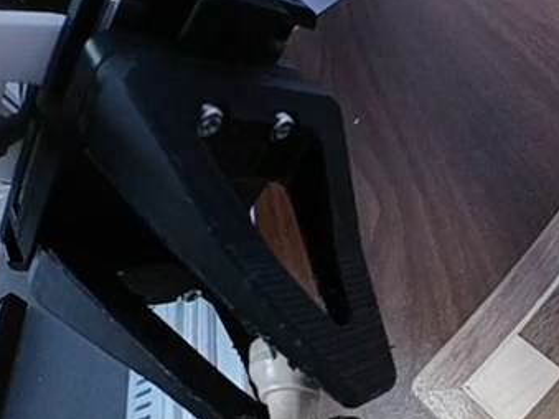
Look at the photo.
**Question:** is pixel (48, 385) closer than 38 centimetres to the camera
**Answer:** No

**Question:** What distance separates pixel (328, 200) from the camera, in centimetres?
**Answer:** About 12.6 centimetres from the camera.

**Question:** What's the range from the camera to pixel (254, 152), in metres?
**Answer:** The depth is 0.129 metres.

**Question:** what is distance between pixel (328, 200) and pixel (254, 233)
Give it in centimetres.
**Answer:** roughly 2.7 centimetres

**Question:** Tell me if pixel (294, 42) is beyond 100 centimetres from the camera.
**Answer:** No

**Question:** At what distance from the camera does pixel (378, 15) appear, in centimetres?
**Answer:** Close to 49.7 centimetres.

